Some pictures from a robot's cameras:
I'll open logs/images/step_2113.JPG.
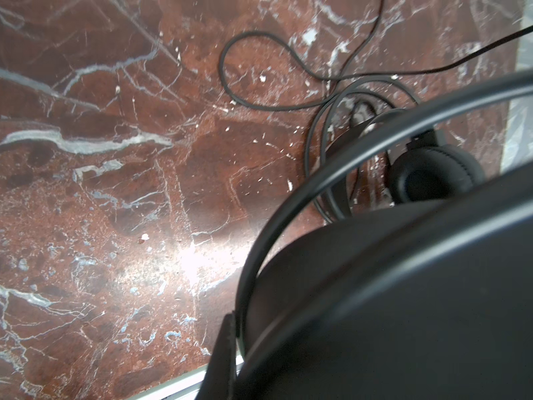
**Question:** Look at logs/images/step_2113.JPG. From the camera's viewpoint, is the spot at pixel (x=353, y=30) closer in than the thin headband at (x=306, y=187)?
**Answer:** Nope.

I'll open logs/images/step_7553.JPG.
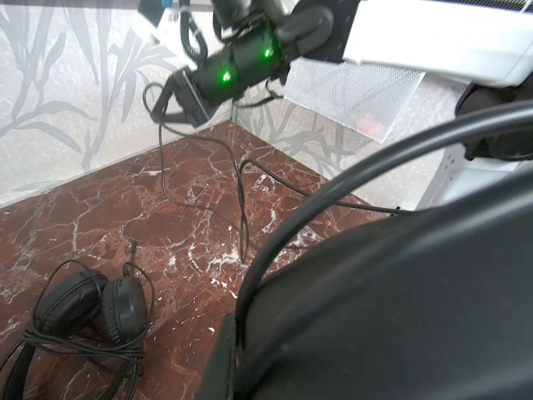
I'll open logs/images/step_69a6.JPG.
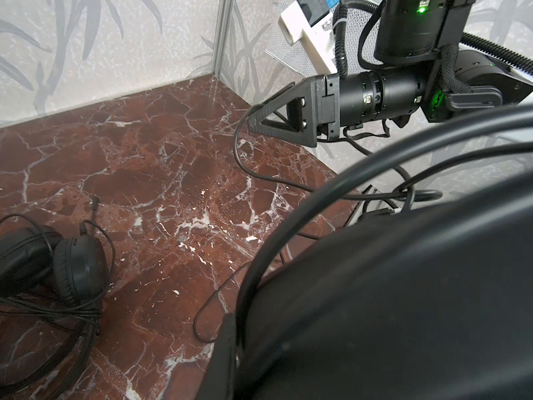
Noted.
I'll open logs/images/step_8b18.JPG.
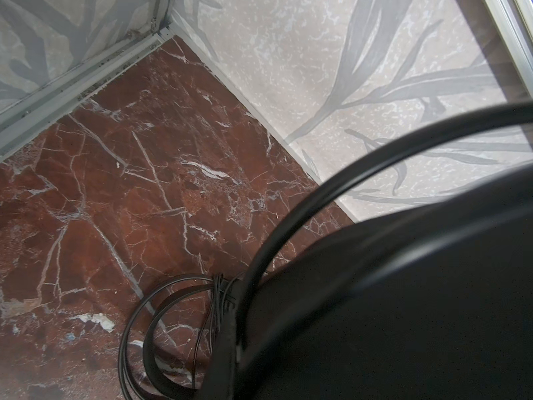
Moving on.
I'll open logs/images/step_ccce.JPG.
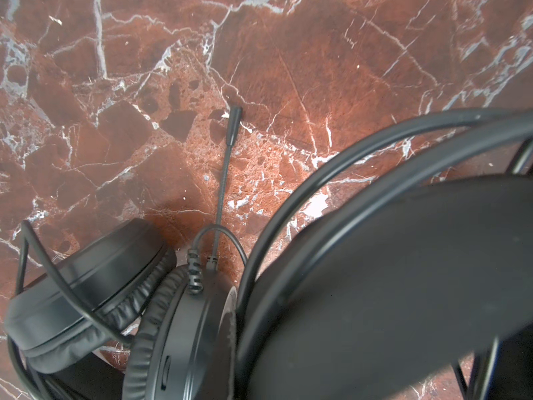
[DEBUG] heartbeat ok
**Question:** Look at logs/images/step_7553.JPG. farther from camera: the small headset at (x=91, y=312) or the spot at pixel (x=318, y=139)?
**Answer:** The spot at pixel (x=318, y=139).

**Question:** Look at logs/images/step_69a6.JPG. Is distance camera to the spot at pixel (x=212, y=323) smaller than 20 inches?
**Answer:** Yep.

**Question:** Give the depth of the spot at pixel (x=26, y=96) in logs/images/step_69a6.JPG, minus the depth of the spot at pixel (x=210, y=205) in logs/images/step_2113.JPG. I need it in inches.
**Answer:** 9.9 inches.

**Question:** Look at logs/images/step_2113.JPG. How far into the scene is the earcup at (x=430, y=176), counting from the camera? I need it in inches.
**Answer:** 12.3 inches.

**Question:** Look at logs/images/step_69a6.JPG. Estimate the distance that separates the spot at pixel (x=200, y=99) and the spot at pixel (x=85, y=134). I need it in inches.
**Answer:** 14.5 inches.

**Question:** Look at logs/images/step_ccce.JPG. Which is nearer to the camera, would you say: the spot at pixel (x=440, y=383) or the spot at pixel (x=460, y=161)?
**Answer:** The spot at pixel (x=460, y=161).

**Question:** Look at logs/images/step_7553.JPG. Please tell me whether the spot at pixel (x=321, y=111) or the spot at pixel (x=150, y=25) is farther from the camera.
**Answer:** The spot at pixel (x=321, y=111).

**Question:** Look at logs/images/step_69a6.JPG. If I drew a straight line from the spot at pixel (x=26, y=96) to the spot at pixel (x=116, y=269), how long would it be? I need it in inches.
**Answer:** 18.5 inches.

